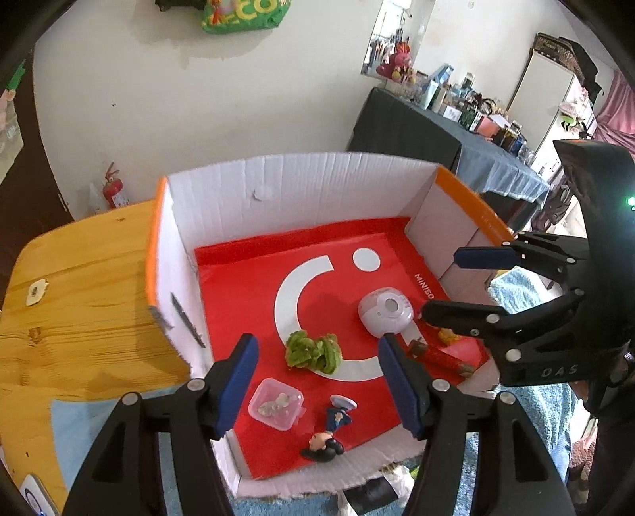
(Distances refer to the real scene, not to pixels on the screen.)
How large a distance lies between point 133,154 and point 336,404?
4.517 feet

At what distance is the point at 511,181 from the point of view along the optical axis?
2.786 ft

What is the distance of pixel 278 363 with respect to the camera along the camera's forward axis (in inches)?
7.32

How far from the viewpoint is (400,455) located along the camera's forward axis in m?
0.12

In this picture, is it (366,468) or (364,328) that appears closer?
(366,468)

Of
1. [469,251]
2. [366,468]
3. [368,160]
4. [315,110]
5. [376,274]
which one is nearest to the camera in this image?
[366,468]

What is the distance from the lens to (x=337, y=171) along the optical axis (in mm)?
204

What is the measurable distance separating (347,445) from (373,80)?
1411 mm

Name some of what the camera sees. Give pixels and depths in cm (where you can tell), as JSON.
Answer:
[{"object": "cardboard box", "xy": [302, 187], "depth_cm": 20.4}, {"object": "dark-haired figurine", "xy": [330, 431], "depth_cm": 14.3}, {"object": "green plush toy", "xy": [314, 351], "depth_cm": 16.8}, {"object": "small clear plastic tub", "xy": [276, 403]}]

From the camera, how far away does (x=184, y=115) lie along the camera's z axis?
0.82 meters

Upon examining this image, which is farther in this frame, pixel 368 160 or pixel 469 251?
pixel 368 160

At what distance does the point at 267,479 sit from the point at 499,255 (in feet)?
0.84

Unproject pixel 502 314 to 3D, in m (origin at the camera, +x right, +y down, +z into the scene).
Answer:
(0.121, 0.025, 0.125)

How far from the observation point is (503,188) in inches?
34.58

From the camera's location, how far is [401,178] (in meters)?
0.23

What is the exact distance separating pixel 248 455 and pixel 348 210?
0.793ft

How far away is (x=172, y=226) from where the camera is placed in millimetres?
154

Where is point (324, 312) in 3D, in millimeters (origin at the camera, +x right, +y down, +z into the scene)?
(6, 34, 223)
